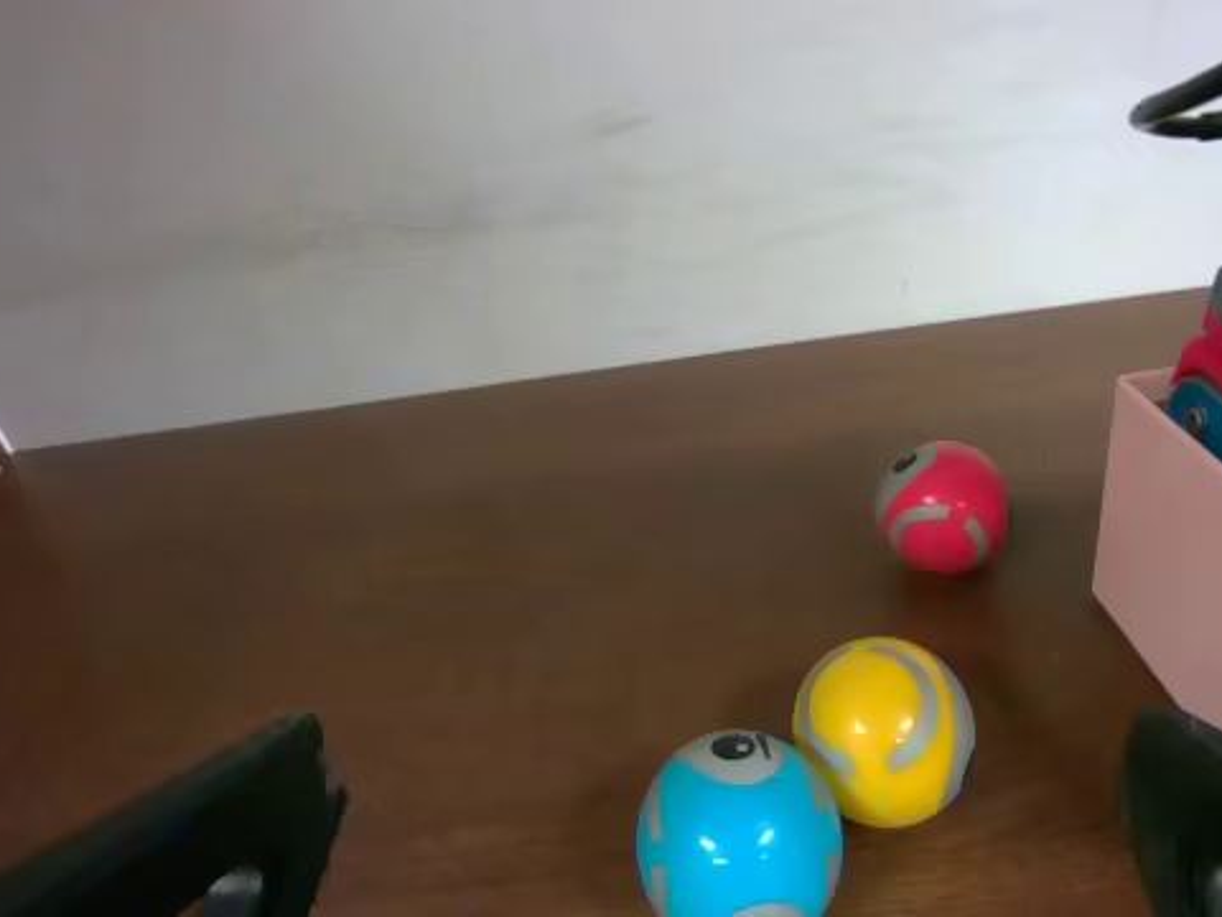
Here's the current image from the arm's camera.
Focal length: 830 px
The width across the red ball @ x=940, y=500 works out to 5.5 cm.
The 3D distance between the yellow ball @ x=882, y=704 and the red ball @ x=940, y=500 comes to 12.1 cm.
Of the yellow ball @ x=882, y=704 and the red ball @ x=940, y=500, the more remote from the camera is the red ball.
